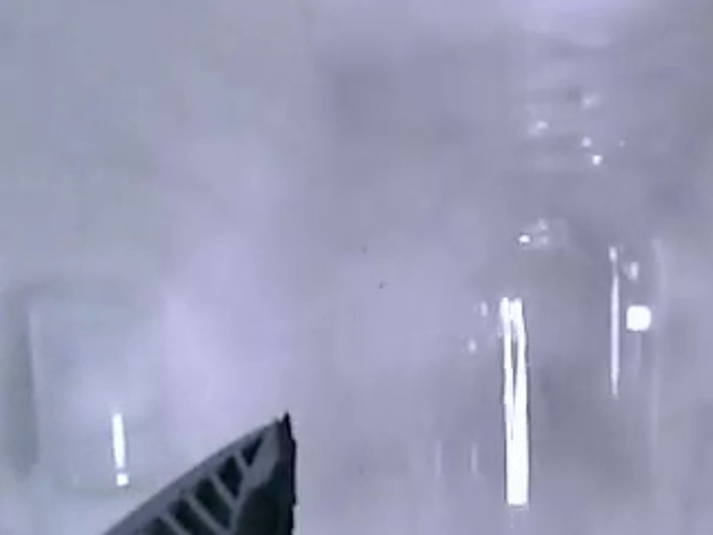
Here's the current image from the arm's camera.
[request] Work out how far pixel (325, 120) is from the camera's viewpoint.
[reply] 5.3 in
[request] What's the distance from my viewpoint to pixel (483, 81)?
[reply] 5.3 in
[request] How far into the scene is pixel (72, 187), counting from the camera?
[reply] 5.5 in
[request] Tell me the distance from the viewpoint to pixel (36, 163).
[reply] 5.4 in
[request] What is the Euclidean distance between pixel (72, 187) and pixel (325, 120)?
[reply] 1.4 in
